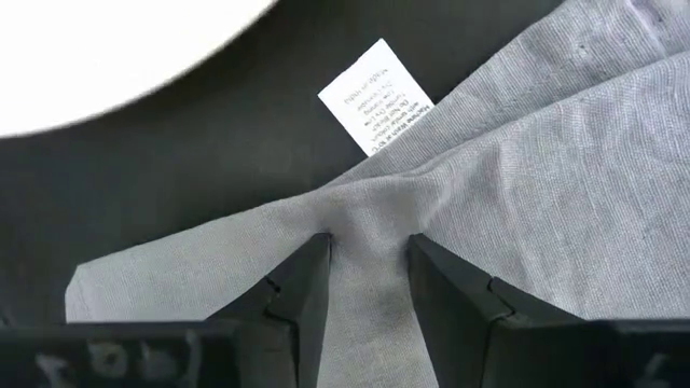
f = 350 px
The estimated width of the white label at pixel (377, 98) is 24 mm.
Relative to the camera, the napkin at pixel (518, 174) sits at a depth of 99 mm.
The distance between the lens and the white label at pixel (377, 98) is 101 mm.
